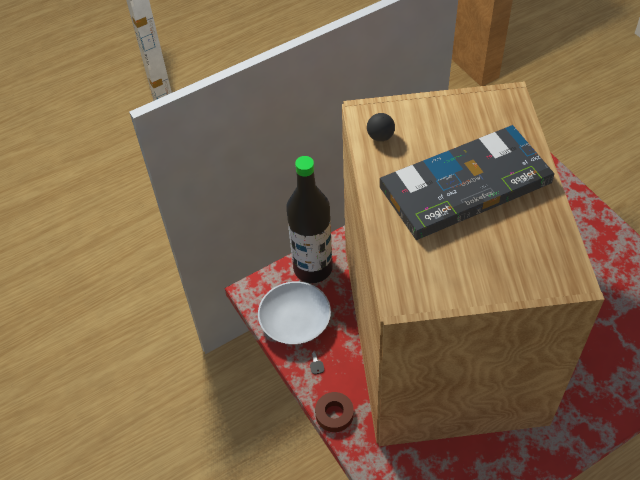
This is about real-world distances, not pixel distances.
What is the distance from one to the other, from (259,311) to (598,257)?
25.69 inches

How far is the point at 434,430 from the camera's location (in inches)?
55.03

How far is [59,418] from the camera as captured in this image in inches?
87.19

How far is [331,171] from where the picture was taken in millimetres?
2040

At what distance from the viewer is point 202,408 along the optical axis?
221.6cm

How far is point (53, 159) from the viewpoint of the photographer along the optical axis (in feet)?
9.027

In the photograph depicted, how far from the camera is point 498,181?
3.973 ft

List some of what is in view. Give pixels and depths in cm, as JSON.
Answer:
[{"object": "ball", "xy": [380, 127], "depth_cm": 126.3}, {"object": "bowl", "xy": [294, 312], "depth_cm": 158.1}]

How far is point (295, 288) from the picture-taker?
5.218 feet

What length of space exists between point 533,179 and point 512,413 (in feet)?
1.317

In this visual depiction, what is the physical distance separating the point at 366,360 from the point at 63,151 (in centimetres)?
168.3

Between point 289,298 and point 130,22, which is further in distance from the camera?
point 130,22

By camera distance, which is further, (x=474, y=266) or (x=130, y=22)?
(x=130, y=22)

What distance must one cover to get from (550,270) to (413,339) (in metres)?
0.205

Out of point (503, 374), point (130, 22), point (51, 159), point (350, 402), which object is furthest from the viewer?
point (130, 22)

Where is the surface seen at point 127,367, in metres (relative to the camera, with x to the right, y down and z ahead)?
(-0.516, 0.342, 2.295)

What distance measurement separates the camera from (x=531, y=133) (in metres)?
1.294

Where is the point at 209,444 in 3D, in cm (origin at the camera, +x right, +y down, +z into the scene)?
(-27.8, 51.5, 215.7)
